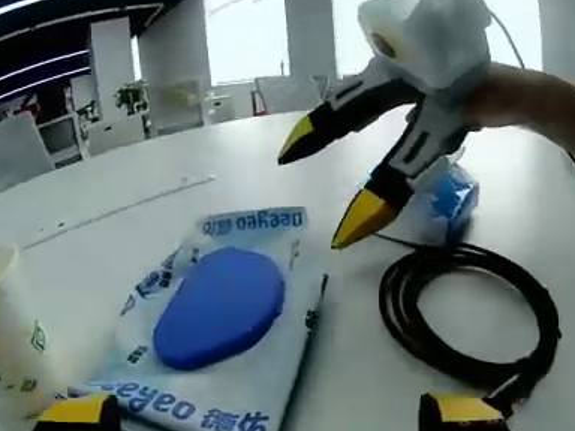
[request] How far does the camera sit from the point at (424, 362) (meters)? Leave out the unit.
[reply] 0.146
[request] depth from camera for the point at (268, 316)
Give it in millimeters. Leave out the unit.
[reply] 168
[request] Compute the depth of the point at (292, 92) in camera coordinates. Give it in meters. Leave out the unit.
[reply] 1.750
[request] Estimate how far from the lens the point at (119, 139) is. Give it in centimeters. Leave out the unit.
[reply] 252.6
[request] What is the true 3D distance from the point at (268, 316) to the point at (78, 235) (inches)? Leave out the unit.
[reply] 11.4
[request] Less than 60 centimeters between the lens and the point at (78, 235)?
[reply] yep
